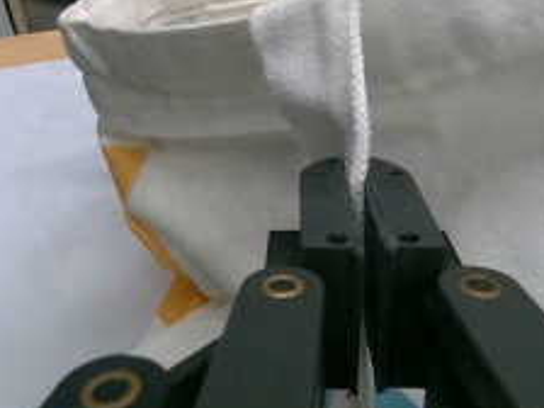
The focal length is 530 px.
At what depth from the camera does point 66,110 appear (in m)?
0.393

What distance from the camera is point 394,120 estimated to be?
12.3cm

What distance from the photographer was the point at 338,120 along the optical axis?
99mm

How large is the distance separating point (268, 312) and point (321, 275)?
15 millimetres

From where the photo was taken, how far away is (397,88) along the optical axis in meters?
0.116

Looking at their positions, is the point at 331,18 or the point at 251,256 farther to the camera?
the point at 251,256

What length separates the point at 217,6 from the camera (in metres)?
0.271

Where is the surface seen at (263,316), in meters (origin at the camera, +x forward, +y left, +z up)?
(0.066, 0.001, -0.014)

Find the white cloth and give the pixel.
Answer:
(346, 64)

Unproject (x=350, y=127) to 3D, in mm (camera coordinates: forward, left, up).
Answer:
(97, -15, 14)

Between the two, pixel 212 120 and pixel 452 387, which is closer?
pixel 452 387

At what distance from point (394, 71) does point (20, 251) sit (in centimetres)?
25.6

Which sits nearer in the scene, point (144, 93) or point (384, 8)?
point (384, 8)

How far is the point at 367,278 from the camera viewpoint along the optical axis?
0.280 feet

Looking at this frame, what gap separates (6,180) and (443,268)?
1.069 ft

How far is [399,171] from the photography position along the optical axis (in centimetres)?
9.7

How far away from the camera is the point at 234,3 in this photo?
27.3cm

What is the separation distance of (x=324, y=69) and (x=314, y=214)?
0.029m
